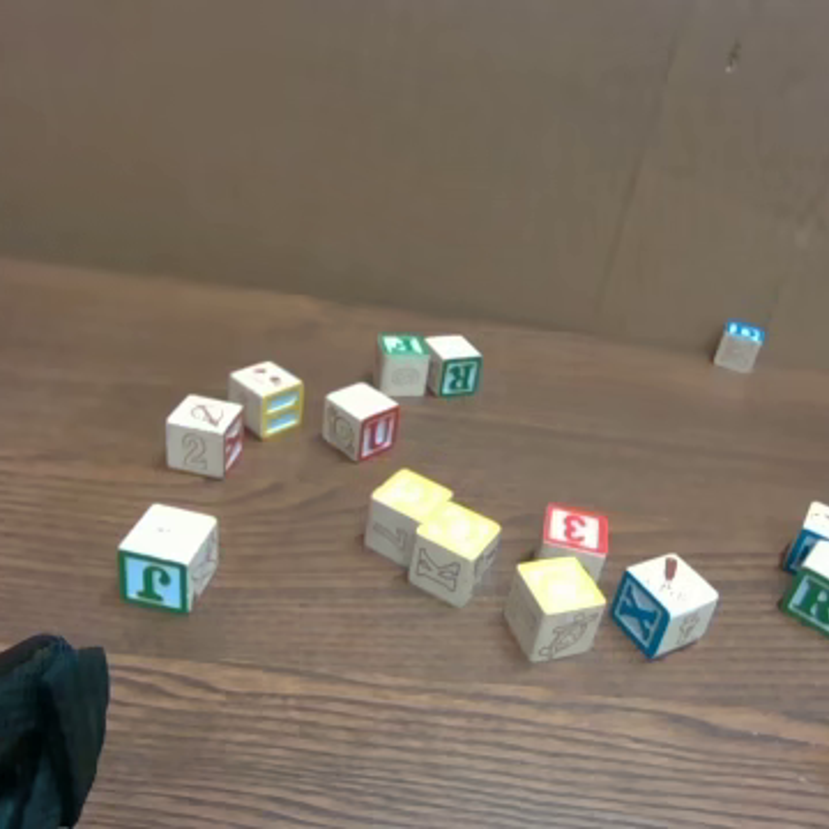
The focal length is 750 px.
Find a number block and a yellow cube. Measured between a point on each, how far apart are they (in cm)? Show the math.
Number block: at (166, 549), depth ≈ 30.0 cm
Yellow cube: at (556, 599), depth ≈ 31.0 cm
Gap in the image plane ≈ 15.9 cm
Depth gap = 31.0 - 30.0 = 1.0 cm
Total distance = √(gap in the image plane² + depth gap²) = √(15.9² + 1.0²) = 15.9 cm
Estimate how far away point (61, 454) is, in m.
0.388
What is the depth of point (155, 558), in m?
0.296
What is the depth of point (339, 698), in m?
0.288
